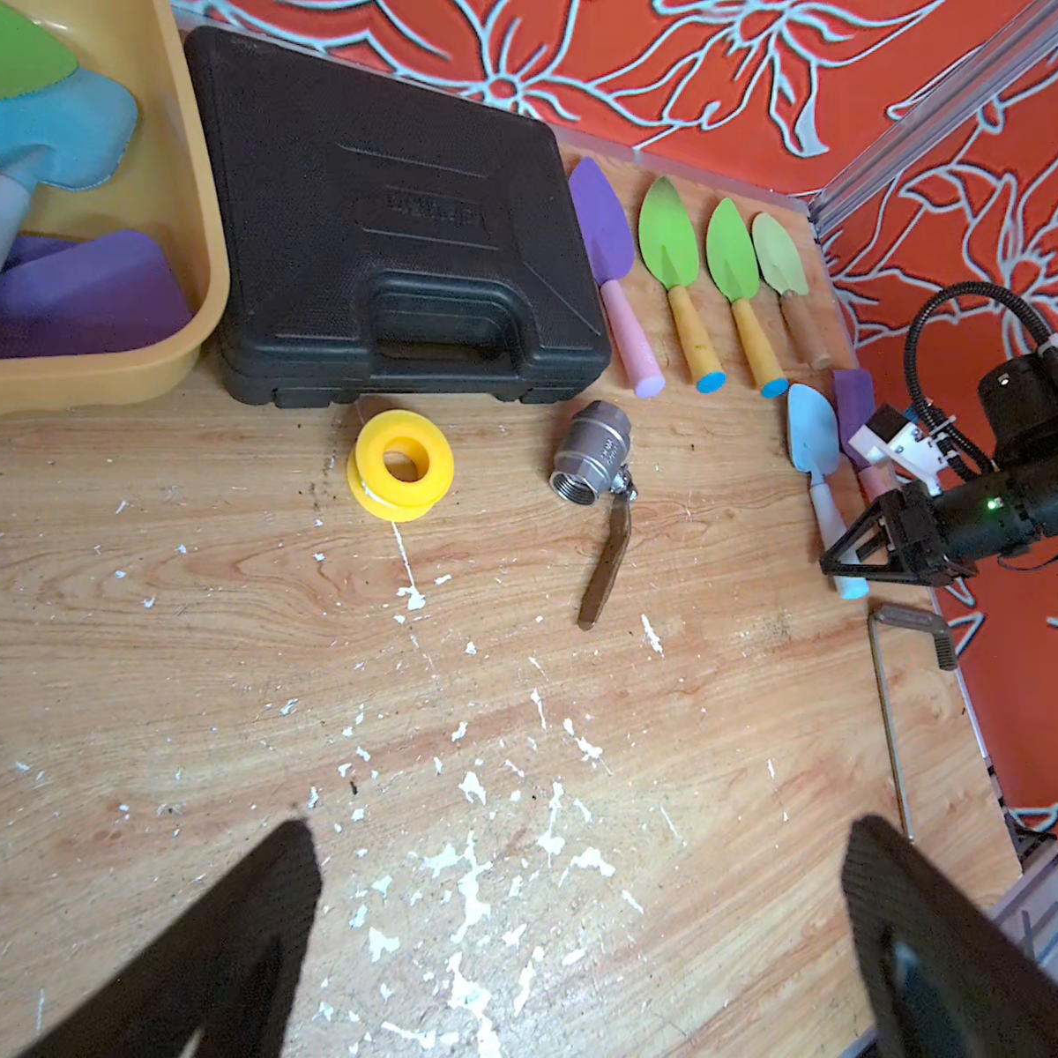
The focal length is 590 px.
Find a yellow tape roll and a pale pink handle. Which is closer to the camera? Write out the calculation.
Yellow tape roll: at (399, 431), depth ≈ 35.0 cm
Pale pink handle: at (646, 376), depth ≈ 45.4 cm
Compare the depths: 35.0 < 45.4
Closer: yellow tape roll
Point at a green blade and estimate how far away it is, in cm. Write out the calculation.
Position in the image: (775, 248)
Endpoints: (768, 214), (788, 292)
Span in pixels = √((788 - 768)² + (292 - 214)²) = 81 px
True span ≈ 9.0 cm
Depth = focal length · true span / span in pixels = 590 · 9.0 / 81 = 65.6 cm
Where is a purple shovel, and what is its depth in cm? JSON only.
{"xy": [605, 226], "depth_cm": 51.2}
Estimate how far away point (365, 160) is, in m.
0.342
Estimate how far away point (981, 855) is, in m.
0.557
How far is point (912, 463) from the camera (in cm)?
51.6
